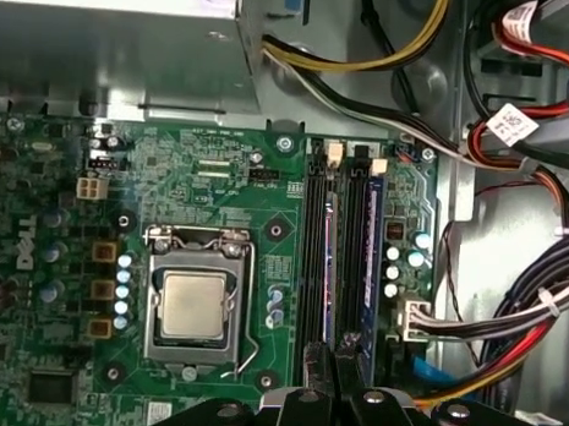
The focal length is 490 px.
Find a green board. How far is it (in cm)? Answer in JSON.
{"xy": [182, 175], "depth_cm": 24.0}
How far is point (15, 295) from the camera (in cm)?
23.4
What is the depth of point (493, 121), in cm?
18.4
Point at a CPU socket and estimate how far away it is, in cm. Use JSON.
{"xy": [201, 267], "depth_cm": 23.5}
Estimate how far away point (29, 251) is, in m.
0.235
